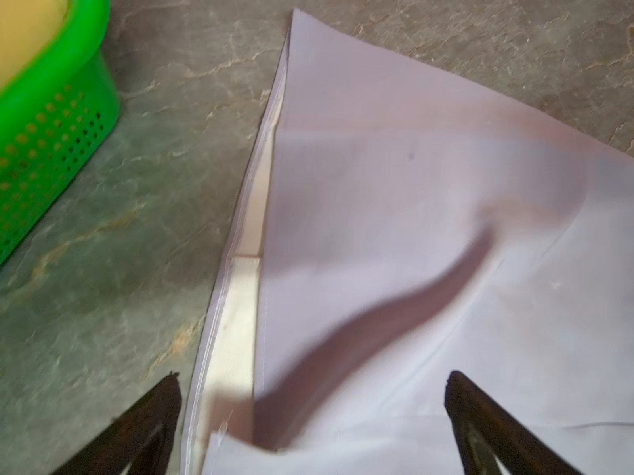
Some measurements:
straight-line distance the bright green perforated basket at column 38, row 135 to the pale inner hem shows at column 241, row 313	6 in
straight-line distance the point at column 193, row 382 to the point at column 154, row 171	6 in
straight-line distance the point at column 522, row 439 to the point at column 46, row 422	11 in
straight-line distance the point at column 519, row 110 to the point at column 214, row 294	14 in
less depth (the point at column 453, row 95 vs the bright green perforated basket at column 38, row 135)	the bright green perforated basket at column 38, row 135
